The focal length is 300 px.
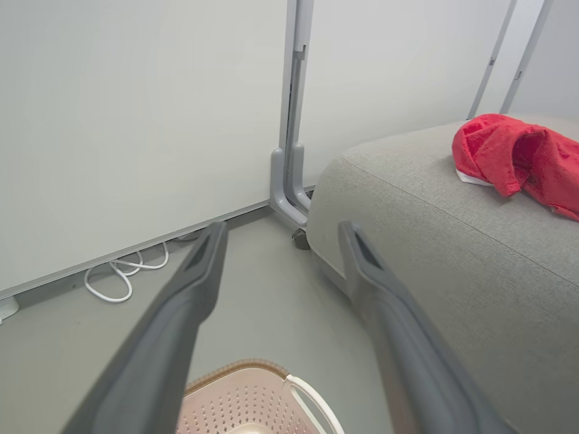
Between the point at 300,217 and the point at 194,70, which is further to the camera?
the point at 300,217

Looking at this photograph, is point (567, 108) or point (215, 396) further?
point (567, 108)

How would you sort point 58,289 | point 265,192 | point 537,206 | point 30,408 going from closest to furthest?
point 537,206 < point 30,408 < point 58,289 < point 265,192

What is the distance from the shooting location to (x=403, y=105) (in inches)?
42.08

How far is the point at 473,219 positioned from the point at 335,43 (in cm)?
60.5

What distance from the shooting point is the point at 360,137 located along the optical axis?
102.6 centimetres

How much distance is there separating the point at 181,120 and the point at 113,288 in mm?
423

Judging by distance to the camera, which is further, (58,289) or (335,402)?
(58,289)

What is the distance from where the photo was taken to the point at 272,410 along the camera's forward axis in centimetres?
43.4

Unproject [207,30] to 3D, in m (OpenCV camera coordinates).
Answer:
(-0.162, -0.372, 0.567)

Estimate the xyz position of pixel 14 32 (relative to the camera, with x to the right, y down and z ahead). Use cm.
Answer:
(-40.7, -27.2, 40.4)

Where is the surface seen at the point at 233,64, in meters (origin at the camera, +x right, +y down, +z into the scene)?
(-0.123, -0.336, 0.632)

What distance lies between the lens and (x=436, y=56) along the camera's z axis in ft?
3.399

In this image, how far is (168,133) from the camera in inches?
24.49

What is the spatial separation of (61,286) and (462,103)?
64.81 inches

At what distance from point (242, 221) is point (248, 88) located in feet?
1.352

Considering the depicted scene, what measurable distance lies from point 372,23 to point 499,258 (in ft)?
2.421

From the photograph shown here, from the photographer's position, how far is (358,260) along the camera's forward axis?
0.260 feet

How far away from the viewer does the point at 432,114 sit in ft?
4.008

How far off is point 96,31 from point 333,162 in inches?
18.66

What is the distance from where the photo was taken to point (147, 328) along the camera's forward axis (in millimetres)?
67

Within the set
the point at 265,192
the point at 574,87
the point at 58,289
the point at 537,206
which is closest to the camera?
the point at 537,206

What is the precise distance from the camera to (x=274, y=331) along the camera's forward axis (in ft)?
2.060
